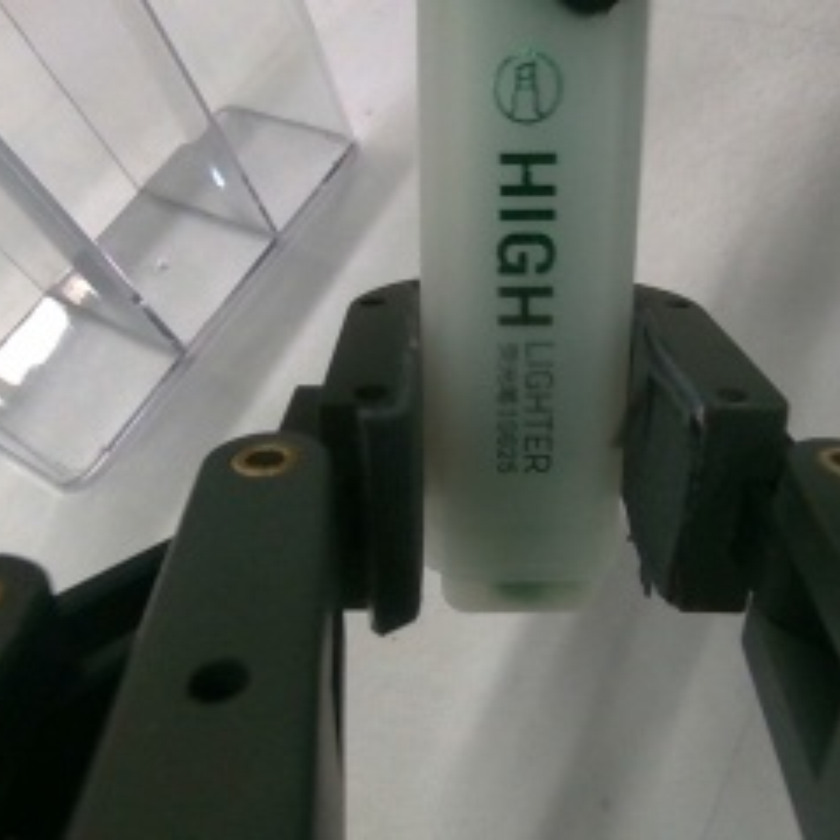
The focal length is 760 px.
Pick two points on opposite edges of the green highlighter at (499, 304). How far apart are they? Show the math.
Physical size ≈ 2.4 cm
Edges: (425, 304), (631, 304)
Size in the image = 631 - 425 = 206 px
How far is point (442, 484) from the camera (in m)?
0.093
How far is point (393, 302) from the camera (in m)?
0.099
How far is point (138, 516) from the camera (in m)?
0.173
